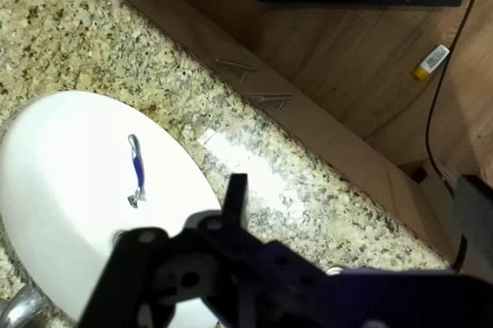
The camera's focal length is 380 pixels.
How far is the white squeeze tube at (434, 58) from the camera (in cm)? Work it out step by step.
Real span ≈ 13.1 cm
Edge pixels: (416, 77), (446, 47)
Apparent span = √((446 - 416)² + (77 - 47)²) = 42 px
Distance from the camera = focal length · real span / apparent span = 380 · 13.1 / 42 = 118.5 cm
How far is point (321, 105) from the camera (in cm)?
134.9
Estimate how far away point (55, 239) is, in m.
0.613
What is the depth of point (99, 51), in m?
0.496
